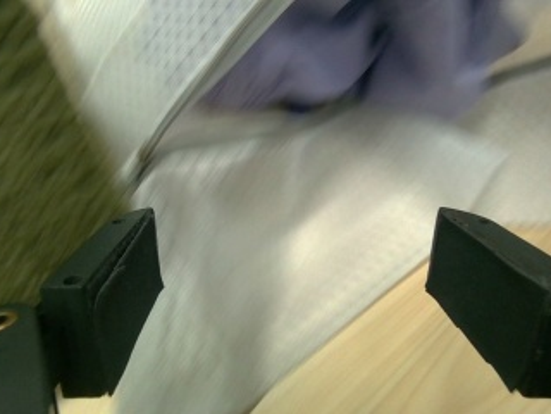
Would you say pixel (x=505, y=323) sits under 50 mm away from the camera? no
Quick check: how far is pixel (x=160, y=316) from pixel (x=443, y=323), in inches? 4.3 in
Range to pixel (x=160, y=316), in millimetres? 136 mm
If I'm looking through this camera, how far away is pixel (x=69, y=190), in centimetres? 11.5 cm
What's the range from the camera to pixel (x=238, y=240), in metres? 0.156 m
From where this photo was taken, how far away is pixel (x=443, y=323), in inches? 5.8 in
